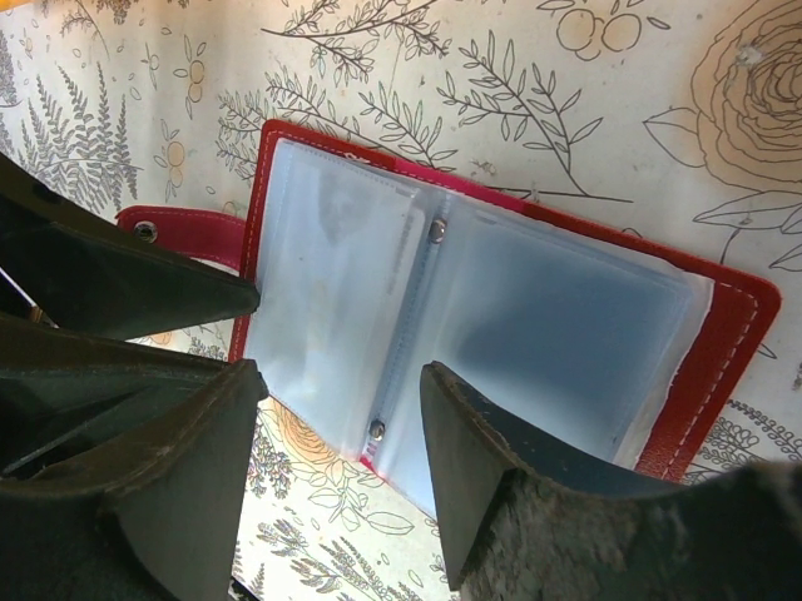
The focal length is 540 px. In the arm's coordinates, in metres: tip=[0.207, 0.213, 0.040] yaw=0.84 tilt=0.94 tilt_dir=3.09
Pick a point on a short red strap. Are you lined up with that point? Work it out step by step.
Short red strap: pixel (201, 234)
Spot straight below the gripper: (391, 353)
Error right in the image ≈ -0.091 m
Error up in the image ≈ 0.034 m
Image right, in the arm's axes = (cos(yaw), sin(yaw)) = (cos(0.84), sin(0.84)) = (0.667, 0.745)
Image up, in the arm's axes = (-sin(yaw), cos(yaw)) = (-0.745, 0.667)
Move = error right × image right + error up × image up = -0.091 × (0.667, 0.745) + 0.034 × (-0.745, 0.667) = (-0.086, -0.045) m
New position = tip + move = (0.207, 0.213) + (-0.086, -0.045) = (0.121, 0.168) m
Distance to move = √((-0.086)² + (-0.045)²) = 0.097 m
Lined up (within 0.02 m)? 0.097 ≥ 0.02, so no
